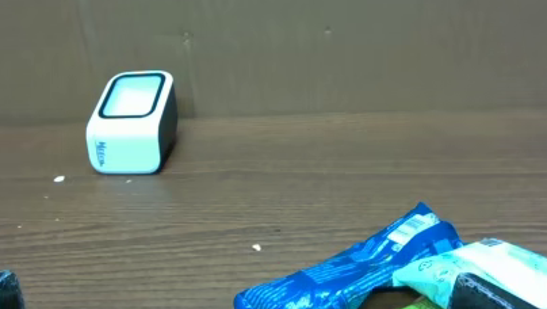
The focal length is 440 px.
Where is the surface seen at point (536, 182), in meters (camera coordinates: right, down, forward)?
(0.255, 0.026, 0.452)

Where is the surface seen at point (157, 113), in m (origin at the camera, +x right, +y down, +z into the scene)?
(-0.135, -0.048, 0.499)

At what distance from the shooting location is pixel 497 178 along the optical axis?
1.520 ft

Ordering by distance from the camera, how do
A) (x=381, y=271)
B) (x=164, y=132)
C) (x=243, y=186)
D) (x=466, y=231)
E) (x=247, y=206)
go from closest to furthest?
1. (x=381, y=271)
2. (x=466, y=231)
3. (x=247, y=206)
4. (x=243, y=186)
5. (x=164, y=132)

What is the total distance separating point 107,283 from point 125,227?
0.08m

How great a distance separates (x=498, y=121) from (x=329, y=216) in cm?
29.2

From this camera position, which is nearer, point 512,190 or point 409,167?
point 512,190

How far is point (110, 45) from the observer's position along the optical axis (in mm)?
605

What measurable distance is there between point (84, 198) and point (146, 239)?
11.6cm

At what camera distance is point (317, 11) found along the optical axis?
0.57 meters

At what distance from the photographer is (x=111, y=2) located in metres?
0.57

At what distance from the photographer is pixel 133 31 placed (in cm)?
59.4

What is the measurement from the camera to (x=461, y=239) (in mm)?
385

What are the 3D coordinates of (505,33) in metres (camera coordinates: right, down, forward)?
(0.287, -0.152, 0.566)

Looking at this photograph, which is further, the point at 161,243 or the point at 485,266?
the point at 161,243

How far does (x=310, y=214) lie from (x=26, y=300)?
0.26m

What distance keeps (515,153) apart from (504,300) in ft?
1.56

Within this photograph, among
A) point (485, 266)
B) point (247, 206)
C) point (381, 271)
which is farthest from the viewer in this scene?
point (247, 206)

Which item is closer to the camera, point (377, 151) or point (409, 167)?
point (409, 167)

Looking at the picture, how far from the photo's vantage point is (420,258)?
1.083 ft

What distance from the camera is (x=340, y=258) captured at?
338mm

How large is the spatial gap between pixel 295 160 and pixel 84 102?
0.35 m

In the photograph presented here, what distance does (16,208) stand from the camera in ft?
1.51
